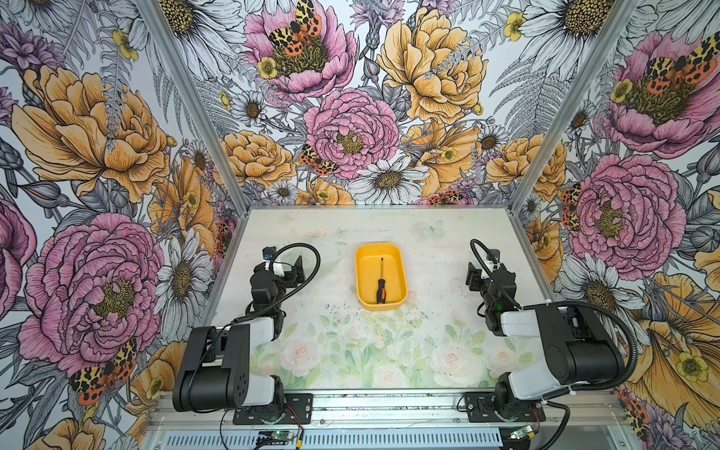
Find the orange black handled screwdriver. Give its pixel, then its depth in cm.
(381, 293), 93.9 cm
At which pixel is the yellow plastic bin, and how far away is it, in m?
(368, 259), 1.053 m
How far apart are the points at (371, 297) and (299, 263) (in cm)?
27.1
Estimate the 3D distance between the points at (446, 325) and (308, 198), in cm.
76.2
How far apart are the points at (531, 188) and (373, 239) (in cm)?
68.1
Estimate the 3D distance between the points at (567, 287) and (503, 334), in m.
0.450
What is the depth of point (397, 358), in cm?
84.3
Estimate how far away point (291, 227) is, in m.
1.169
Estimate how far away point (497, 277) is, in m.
0.739
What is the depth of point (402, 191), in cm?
122.0
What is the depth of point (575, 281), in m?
0.930
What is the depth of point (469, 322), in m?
0.910
